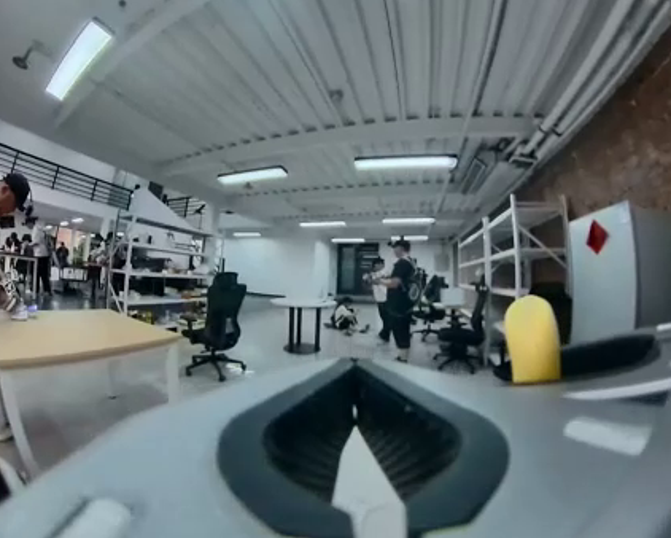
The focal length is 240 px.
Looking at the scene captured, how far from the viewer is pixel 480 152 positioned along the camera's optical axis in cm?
247.0

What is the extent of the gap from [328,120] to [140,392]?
312.0 cm

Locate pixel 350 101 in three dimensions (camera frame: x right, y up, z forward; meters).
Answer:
(0.130, 1.520, 1.851)

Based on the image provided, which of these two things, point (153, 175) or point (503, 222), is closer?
point (503, 222)

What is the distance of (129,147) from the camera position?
8.166ft

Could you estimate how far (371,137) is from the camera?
7.142 feet

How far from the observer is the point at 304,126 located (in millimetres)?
2282

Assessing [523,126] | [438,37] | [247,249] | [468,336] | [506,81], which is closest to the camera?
[438,37]

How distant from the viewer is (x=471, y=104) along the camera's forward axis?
1618 mm

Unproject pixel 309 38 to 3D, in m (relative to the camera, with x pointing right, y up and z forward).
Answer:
(-0.194, 1.546, 1.189)

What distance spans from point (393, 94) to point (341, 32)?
2.498 feet

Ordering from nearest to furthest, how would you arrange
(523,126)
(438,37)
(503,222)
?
(438,37) < (523,126) < (503,222)

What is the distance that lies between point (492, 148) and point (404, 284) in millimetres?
1942

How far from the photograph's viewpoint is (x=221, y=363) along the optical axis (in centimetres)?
248.7

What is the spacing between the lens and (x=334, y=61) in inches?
54.74

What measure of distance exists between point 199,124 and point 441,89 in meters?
2.506

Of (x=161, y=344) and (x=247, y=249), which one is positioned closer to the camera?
(x=161, y=344)

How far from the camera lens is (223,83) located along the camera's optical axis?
1.589 metres

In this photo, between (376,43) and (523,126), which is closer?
(376,43)

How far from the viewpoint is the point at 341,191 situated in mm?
4018

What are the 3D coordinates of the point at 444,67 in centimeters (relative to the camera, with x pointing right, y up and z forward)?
(82.2, 150.6, 133.1)

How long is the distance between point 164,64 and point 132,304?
9.293ft

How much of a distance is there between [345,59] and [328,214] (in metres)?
3.237
